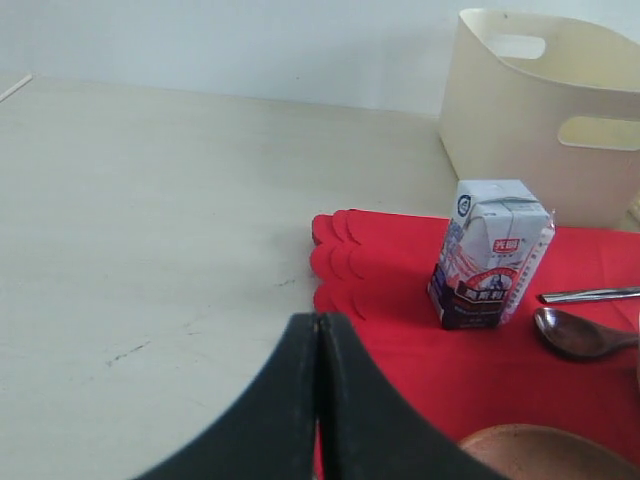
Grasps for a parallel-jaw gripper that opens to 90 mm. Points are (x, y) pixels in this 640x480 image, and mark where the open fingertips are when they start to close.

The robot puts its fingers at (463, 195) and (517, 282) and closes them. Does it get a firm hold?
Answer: Yes

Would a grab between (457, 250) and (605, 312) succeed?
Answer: No

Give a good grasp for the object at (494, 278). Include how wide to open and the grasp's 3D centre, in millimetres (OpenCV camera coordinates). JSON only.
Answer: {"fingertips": [[432, 209], [562, 256]], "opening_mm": 85, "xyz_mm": [115, 9, 323]}

